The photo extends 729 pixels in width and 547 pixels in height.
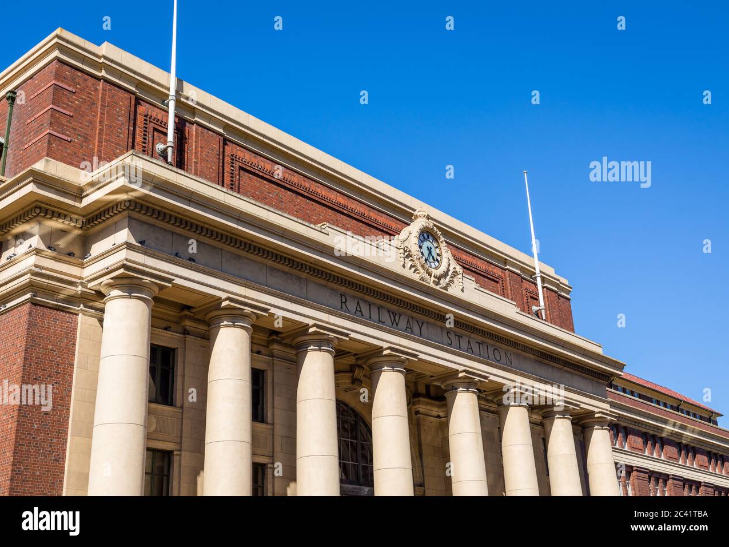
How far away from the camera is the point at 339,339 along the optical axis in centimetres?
2889

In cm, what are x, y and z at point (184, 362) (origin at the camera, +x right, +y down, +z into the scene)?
(-603, 298, 2697)

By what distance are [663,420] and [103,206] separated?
46.7 m

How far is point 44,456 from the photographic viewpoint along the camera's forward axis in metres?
22.0

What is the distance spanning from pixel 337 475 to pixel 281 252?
768 cm

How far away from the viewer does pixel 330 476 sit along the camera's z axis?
86.2 ft

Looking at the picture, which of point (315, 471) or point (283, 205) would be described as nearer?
point (315, 471)

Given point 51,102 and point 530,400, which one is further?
point 530,400

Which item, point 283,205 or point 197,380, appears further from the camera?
point 283,205

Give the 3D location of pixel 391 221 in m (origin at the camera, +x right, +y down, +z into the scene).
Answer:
(1.29, -2.50, 38.53)

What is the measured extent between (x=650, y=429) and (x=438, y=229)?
91.5 ft

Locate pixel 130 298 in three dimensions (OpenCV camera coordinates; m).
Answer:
(-6.69, 0.73, 23.02)

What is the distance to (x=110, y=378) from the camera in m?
21.9

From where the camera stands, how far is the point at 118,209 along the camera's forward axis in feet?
77.3

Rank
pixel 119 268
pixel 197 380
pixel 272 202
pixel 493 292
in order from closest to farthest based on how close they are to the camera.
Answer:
pixel 119 268
pixel 197 380
pixel 272 202
pixel 493 292

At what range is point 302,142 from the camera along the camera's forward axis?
114 ft

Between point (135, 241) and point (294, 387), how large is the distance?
9.28 m

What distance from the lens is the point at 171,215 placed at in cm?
2439

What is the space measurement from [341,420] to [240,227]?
11285 millimetres

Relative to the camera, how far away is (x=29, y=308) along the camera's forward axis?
22816 mm

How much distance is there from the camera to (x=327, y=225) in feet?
100.0

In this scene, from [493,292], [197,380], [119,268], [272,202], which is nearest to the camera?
[119,268]

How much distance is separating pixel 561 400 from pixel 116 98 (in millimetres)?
25161
